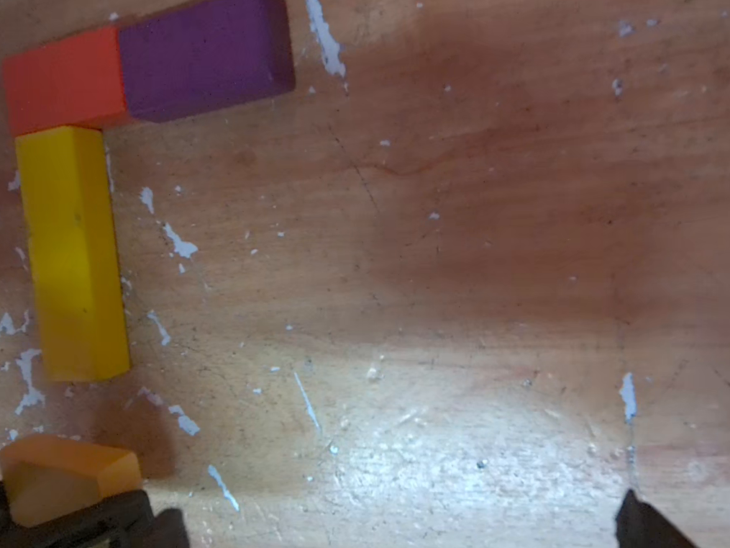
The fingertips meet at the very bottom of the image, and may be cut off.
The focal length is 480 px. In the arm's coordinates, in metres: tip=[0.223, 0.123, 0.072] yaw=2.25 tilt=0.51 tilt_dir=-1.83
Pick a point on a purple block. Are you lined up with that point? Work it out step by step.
Purple block: pixel (207, 51)
Going straight down, the gripper lands at: (469, 416)
Gap right in the picture ≈ -0.085 m
Gap up in the picture ≈ 0.110 m
Picture right, in the arm's axes = (cos(yaw), sin(yaw)) = (cos(2.25), sin(2.25)) = (-0.628, 0.778)
Picture up, in the arm's axes = (-sin(yaw), cos(yaw)) = (-0.778, -0.628)
Move = gap right * picture right + gap up * picture up = -0.085 * (-0.628, 0.778) + 0.110 * (-0.778, -0.628) = (-0.032, -0.135) m
New position = tip + move = (0.223, 0.123) + (-0.032, -0.135) = (0.191, -0.012) m
Length of the move = sqrt((-0.032)^2 + (-0.135)^2) = 0.139 m
Lined up (within 0.02 m)? 0.139 >= 0.02, so no
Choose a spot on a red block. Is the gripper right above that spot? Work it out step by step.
Red block: pixel (63, 77)
Going straight down, the gripper lands at: (469, 416)
Gap right in the picture ≈ -0.149 m
Gap up in the picture ≈ 0.108 m
Picture right, in the arm's axes = (cos(yaw), sin(yaw)) = (cos(2.25), sin(2.25)) = (-0.628, 0.778)
Picture up, in the arm's axes = (-sin(yaw), cos(yaw)) = (-0.778, -0.628)
Move = gap right * picture right + gap up * picture up = -0.149 * (-0.628, 0.778) + 0.108 * (-0.778, -0.628) = (0.010, -0.184) m
New position = tip + move = (0.223, 0.123) + (0.010, -0.184) = (0.233, -0.061) m
Length of the move = sqrt(0.010^2 + (-0.184)^2) = 0.184 m
Lined up (within 0.02 m)? 0.184 >= 0.02, so no
